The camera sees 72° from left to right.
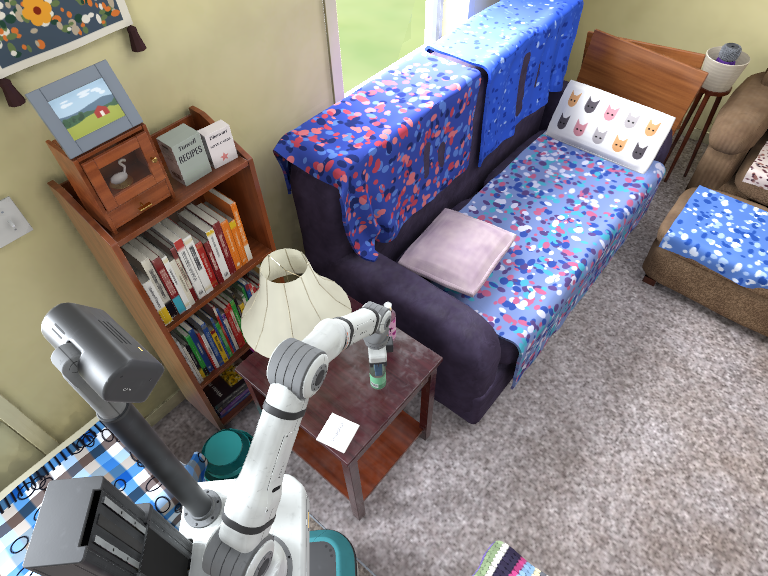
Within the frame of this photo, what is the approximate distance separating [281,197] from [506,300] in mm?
988

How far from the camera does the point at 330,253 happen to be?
201.6cm

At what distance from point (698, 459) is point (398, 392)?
1.305 m

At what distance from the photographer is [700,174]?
8.825 feet

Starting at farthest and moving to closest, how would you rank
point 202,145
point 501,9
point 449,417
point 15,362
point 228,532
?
point 501,9 > point 449,417 > point 15,362 > point 202,145 > point 228,532

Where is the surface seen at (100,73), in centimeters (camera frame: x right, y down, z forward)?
(-64.1, -48.5, 119.9)

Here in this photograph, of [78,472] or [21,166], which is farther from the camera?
[78,472]

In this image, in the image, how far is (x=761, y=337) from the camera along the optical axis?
7.950 feet

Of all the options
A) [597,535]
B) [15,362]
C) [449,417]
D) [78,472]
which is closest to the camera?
[15,362]

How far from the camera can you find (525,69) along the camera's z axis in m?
2.380

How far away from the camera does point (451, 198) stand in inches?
96.06

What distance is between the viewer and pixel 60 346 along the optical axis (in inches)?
29.79

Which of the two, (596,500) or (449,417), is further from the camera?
(449,417)

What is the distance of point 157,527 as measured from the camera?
105.6 centimetres

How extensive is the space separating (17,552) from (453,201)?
2049mm

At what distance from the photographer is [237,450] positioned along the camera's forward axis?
2017mm

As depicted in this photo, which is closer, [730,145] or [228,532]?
[228,532]

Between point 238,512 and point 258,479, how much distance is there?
0.233ft

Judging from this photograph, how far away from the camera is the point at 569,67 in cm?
365.4

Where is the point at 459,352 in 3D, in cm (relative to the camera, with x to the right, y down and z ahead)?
(25.7, 21.9, 180.3)

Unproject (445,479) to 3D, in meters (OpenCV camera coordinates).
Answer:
(0.237, 0.738, 2.043)

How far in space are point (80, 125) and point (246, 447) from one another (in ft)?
4.411

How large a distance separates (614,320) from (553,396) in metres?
0.539
